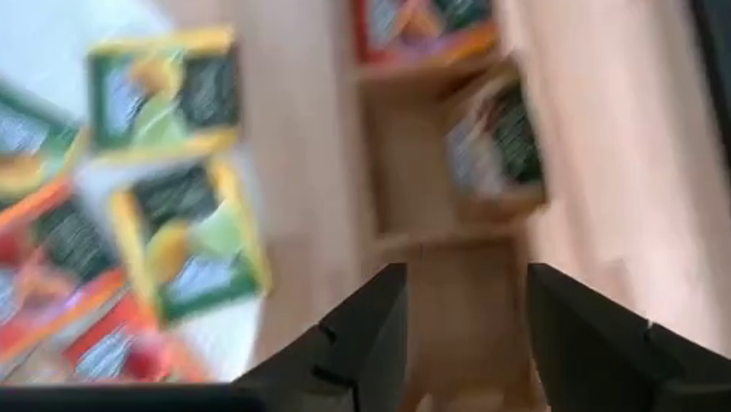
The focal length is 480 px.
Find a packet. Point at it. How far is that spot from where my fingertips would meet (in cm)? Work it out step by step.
Where the fingertips would meet: at (475, 282), depth ≈ 10.9 cm
Packet: at (164, 85), depth ≈ 25.6 cm
Forward = object depth - fingertip depth = 25.6 - 10.9 = 14.7 cm
Right of the fingertips ≈ -15.3 cm
Down from the fingertips ≈ -8.0 cm
Total distance = √(forward² + right² + down²) = √(14.7² + (-15.3)² + (-8.0)²) = 22.7 cm
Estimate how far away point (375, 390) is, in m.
0.069
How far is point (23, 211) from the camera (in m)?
0.247
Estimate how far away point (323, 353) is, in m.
0.065
